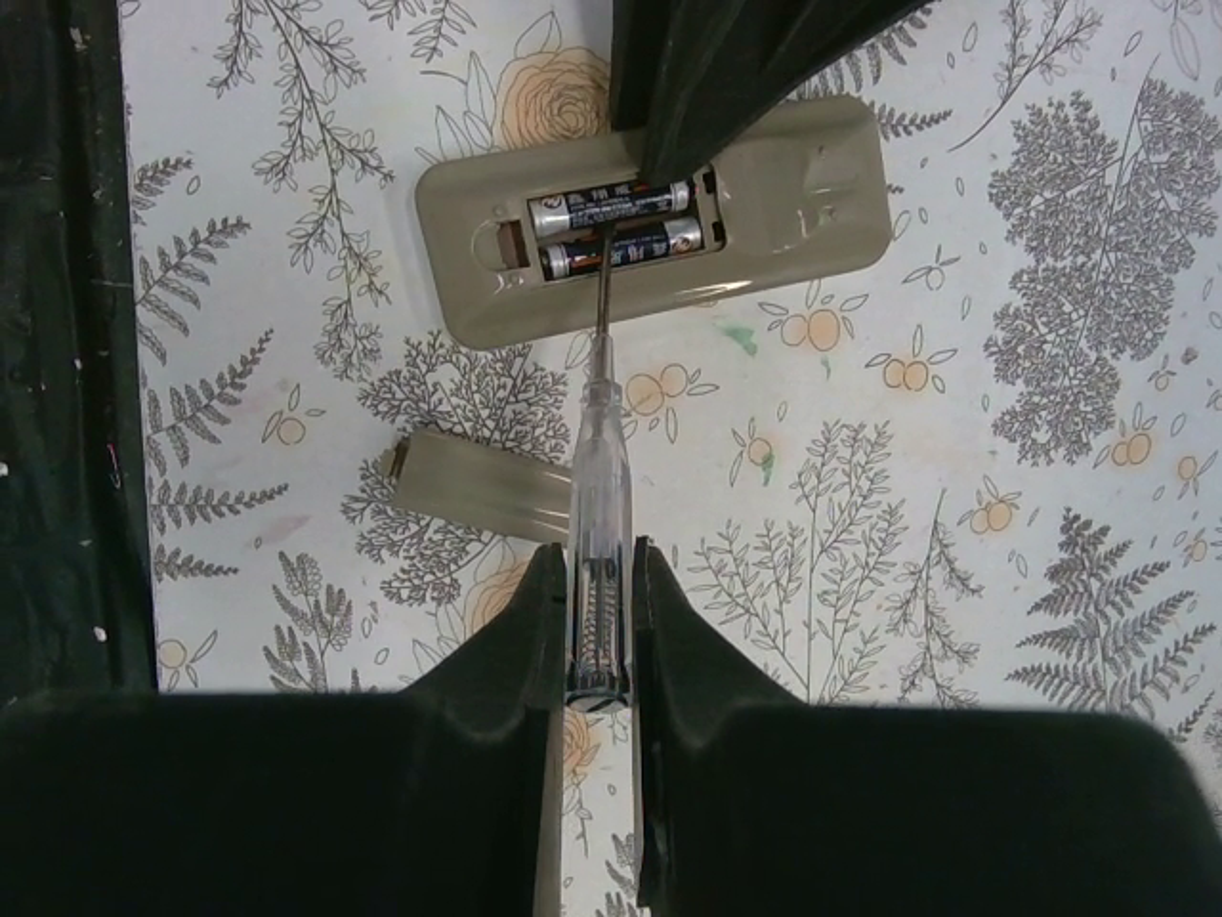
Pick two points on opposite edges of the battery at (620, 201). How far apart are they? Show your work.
Real size ≈ 4.3 cm
Edge pixels: (531, 220), (690, 188)
Size in the image = √((690 − 531)² + (220 − 188)²) = 162 px
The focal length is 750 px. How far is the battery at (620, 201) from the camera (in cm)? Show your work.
Depth = focal length × real size ÷ size in the image = 750 × 4.3 ÷ 162 = 19.9 cm
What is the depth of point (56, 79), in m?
0.186
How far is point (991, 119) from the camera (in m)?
0.234
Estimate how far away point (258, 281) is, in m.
0.200
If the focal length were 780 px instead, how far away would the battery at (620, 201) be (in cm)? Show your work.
Depth = focal length × real size ÷ size in the image = 780 × 4.3 ÷ 162 = 20.7 cm
